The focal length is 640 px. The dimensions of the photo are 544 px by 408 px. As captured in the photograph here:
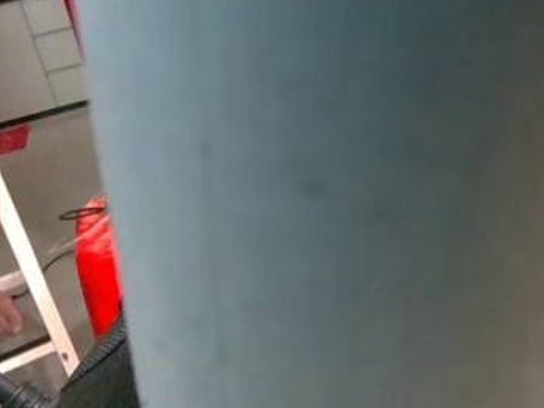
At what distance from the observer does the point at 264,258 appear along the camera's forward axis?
0.153 ft

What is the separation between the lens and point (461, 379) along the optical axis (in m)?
0.049

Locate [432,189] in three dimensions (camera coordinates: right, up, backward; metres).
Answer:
(0.011, 0.001, -0.042)

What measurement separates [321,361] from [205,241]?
0.013 metres

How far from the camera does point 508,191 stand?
4.2 cm

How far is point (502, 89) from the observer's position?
0.039 meters

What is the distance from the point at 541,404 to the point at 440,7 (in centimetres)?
3.3

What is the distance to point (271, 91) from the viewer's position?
41mm

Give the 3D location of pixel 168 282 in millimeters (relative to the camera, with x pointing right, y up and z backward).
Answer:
(-9, -6, -52)

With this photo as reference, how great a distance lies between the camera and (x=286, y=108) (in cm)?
4.1

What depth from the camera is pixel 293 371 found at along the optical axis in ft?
0.167

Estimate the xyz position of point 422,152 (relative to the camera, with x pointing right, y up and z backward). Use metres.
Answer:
(0.010, 0.003, -0.041)

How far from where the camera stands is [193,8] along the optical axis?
0.041 meters

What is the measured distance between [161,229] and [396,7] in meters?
0.025

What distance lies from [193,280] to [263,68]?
0.74 inches

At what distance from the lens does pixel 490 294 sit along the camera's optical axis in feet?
0.150
